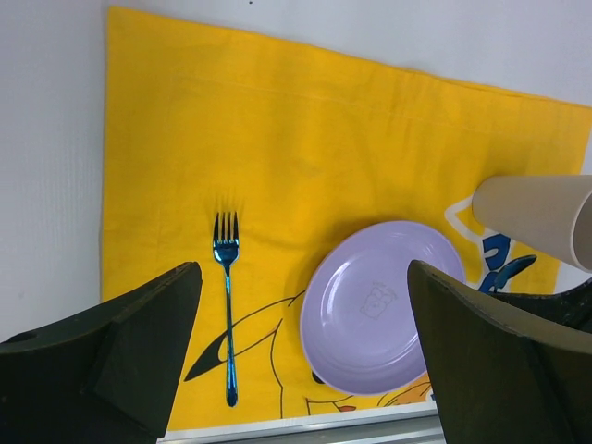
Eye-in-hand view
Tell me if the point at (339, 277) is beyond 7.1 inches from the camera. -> Yes
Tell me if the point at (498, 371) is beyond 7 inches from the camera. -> No
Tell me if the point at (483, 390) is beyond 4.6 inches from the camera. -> No
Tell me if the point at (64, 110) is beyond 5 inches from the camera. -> Yes
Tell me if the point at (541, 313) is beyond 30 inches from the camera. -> No
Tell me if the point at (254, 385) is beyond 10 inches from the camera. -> Yes
